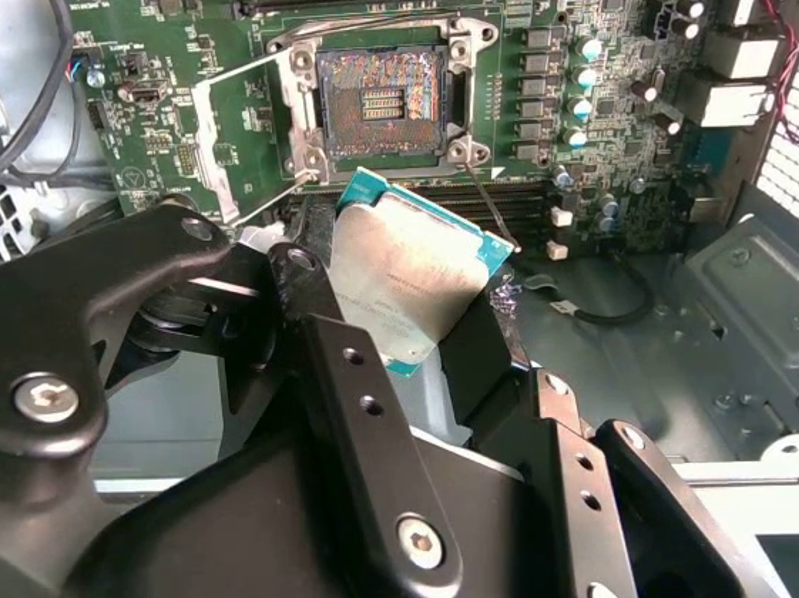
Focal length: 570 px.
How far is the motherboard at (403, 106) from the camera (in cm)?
26.5
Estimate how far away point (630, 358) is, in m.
0.251
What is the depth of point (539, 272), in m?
0.308
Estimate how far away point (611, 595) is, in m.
0.068
